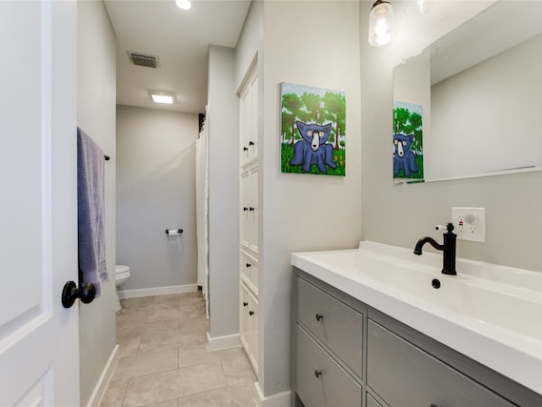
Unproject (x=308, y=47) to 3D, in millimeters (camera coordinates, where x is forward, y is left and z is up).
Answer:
(1580, -228, 958)

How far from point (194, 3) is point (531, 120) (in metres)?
2.03

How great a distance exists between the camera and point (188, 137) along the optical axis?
378 cm

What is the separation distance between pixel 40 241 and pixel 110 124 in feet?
5.52

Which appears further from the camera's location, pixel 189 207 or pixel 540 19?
pixel 189 207

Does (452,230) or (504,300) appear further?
(452,230)

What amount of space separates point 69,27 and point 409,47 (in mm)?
1493

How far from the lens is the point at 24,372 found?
527 millimetres

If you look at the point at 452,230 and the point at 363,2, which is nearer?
the point at 452,230

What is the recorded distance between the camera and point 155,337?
7.88 feet

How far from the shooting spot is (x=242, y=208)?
2.22 m

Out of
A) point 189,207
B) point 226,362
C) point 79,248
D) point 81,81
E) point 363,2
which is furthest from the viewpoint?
point 189,207

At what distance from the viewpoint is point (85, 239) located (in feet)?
3.57

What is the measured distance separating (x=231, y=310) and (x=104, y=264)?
1274 mm

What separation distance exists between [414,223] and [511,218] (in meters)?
0.41

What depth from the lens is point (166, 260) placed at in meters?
3.65

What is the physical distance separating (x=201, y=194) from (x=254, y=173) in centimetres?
155

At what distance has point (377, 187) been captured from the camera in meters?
1.57

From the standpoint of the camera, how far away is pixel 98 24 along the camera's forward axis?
1.68m

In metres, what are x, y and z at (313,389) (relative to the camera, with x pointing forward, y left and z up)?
(1.28, -0.21, -0.92)

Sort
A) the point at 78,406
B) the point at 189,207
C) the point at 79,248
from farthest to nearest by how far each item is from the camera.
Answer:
the point at 189,207
the point at 79,248
the point at 78,406

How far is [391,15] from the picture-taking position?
1307mm

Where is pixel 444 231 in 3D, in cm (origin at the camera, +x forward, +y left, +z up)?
(111, -75, -12)
